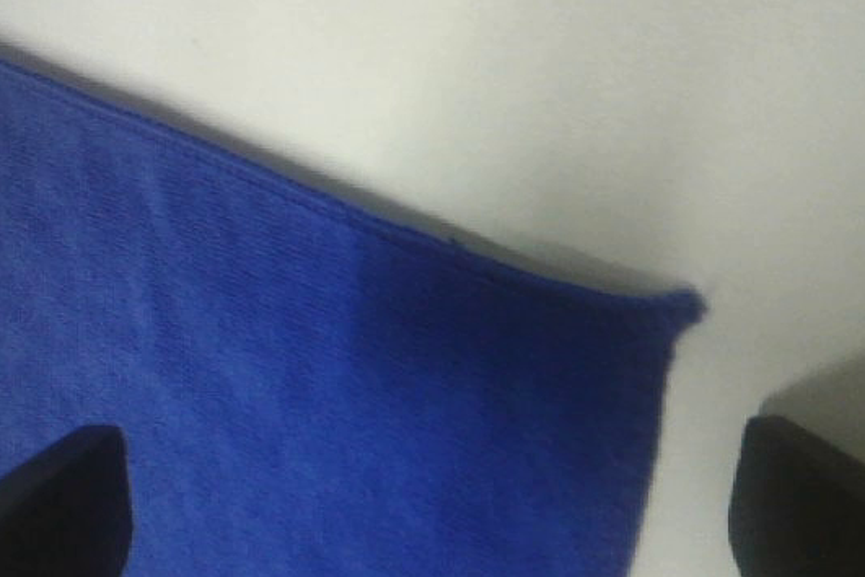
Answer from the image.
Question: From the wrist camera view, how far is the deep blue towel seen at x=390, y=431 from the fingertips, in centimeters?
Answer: 4.1 cm.

